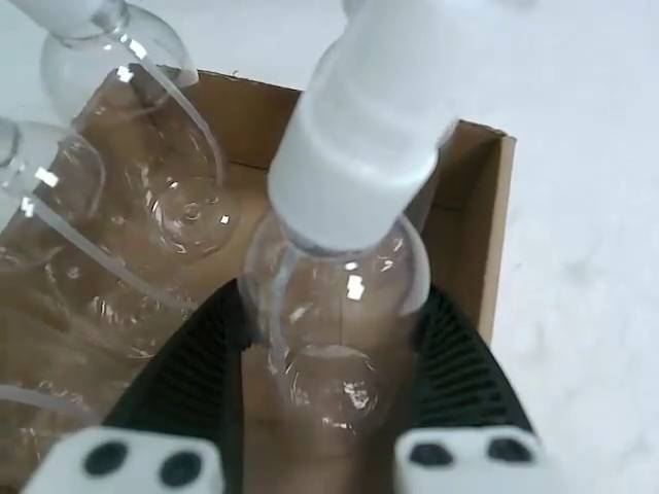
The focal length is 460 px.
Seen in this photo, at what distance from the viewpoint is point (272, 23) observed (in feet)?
0.910

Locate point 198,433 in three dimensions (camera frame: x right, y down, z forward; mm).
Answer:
(-26, 34, 86)

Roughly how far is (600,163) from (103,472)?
226mm

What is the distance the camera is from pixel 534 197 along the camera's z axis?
8.23 inches

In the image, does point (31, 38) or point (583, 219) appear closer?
point (583, 219)

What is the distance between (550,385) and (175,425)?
0.452 ft

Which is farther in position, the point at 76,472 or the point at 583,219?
the point at 583,219

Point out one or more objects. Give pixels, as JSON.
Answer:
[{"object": "clear bottle", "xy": [340, 268]}]

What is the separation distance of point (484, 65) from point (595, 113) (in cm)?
6.2

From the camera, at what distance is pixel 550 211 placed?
20.5 centimetres

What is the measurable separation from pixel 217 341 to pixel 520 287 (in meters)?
0.128

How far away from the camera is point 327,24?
0.275 meters

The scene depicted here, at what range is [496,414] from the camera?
87 millimetres

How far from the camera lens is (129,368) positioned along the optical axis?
0.176 metres

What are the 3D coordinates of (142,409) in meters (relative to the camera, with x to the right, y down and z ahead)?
(-0.037, 0.030, 0.088)

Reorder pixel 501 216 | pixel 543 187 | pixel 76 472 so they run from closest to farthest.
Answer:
pixel 76 472
pixel 501 216
pixel 543 187

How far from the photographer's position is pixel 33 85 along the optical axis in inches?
10.34

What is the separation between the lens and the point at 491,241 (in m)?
0.147
